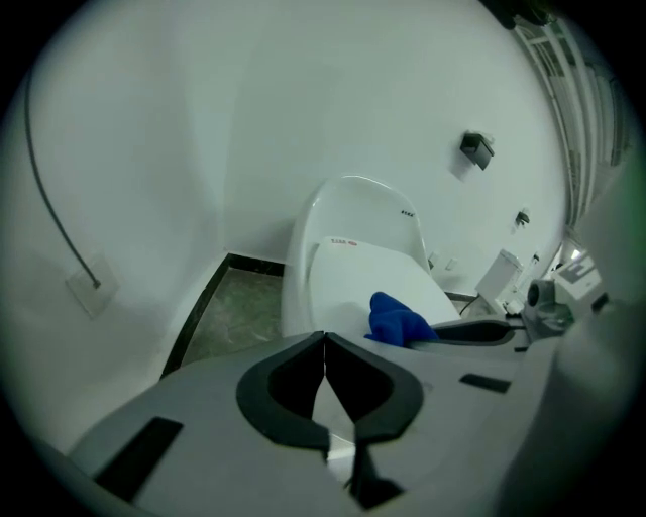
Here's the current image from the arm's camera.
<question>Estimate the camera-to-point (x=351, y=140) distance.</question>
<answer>0.533 metres</answer>
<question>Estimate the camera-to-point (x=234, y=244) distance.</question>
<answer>0.736 metres</answer>
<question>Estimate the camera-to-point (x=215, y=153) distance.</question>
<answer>0.426 metres</answer>
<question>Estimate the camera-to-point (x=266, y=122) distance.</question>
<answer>0.459 metres</answer>
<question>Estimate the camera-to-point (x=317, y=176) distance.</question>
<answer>0.605 metres</answer>
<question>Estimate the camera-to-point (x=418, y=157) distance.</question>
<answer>0.573 metres</answer>
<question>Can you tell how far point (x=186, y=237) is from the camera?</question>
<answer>0.408 metres</answer>
